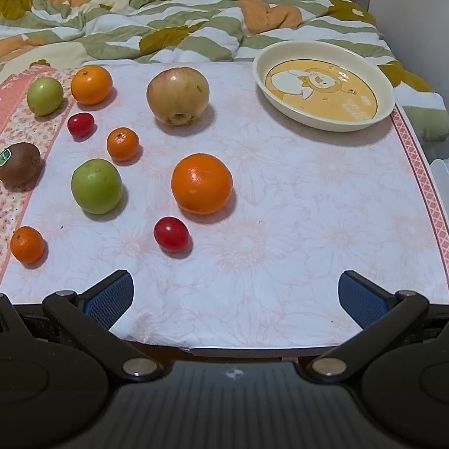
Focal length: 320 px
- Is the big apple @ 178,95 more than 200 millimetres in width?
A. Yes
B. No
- B
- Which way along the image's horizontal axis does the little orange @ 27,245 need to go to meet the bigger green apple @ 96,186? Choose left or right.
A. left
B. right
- B
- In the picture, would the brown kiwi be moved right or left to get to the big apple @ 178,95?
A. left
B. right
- B
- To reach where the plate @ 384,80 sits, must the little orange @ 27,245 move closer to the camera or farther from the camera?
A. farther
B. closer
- A
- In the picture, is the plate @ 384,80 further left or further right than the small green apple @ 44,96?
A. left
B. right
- B
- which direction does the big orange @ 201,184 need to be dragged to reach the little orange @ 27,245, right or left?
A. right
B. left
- B
